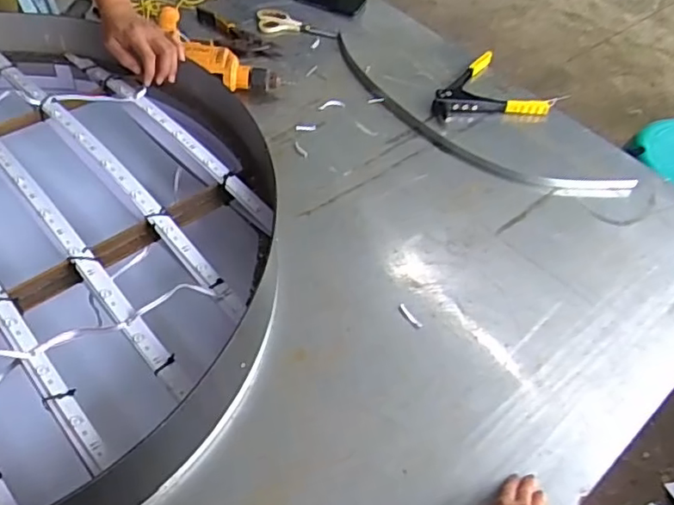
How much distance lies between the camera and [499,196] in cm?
109.0

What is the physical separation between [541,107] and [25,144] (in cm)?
103.4

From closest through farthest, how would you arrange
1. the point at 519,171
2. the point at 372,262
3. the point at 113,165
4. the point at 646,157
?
the point at 113,165 → the point at 372,262 → the point at 519,171 → the point at 646,157

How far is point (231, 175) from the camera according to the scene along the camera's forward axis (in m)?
0.905

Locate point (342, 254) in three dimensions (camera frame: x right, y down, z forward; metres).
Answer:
(0.008, 0.003, 0.982)

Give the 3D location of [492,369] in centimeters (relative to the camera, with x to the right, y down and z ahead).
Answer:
(22.7, 17.1, 87.1)

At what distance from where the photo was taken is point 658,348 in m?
0.896

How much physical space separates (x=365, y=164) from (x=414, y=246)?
21.5 cm

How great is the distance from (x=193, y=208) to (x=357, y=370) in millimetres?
338

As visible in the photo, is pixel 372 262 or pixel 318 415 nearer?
pixel 318 415

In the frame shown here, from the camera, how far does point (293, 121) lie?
119.3 cm

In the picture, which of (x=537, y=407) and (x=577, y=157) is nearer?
(x=537, y=407)

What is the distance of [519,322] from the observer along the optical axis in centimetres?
92.8

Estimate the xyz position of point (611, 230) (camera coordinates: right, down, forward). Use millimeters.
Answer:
(506, -41, 1104)

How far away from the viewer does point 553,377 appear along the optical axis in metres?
0.868

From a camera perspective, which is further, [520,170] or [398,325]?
[520,170]

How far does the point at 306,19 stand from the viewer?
1.446 m

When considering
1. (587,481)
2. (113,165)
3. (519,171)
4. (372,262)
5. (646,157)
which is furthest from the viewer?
(646,157)

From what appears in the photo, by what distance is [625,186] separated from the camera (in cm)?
117.6

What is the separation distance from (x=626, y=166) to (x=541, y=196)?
0.222m

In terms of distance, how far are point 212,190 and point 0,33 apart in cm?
55.9

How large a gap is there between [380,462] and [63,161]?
76.6cm

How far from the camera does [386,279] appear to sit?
96.1 centimetres
